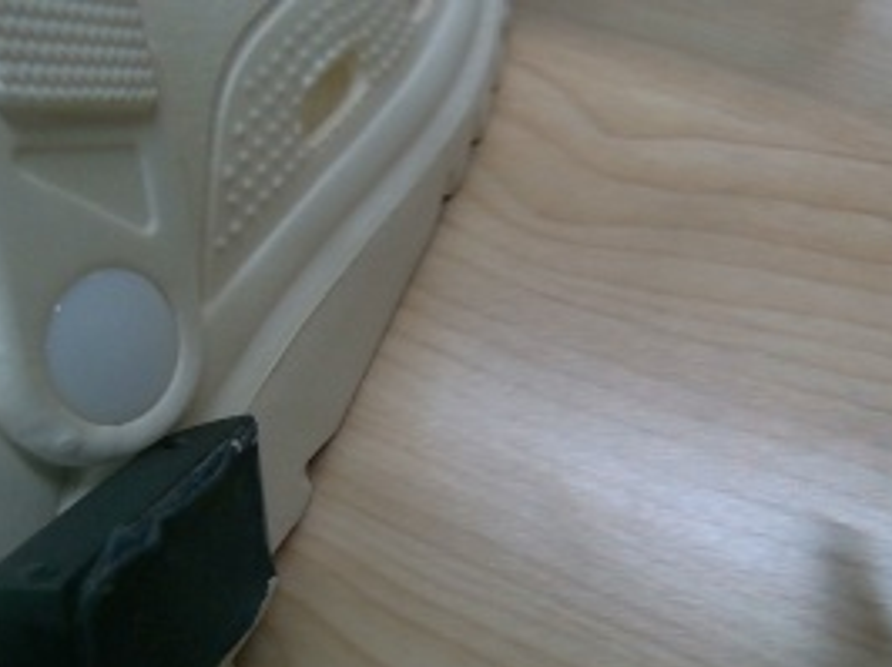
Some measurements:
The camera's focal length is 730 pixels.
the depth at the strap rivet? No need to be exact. 3 in
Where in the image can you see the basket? Can't see any basket
